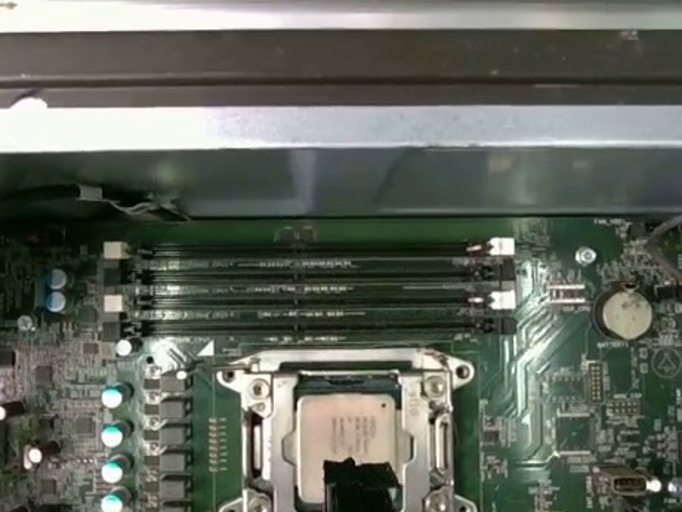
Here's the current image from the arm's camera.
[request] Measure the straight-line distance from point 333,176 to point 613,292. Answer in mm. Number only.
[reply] 137
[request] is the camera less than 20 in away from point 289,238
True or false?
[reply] True.
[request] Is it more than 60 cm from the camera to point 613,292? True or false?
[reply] False.
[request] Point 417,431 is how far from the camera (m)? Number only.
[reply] 0.229
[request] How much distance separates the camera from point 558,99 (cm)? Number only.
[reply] 9.4
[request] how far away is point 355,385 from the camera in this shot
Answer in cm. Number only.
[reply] 23.3
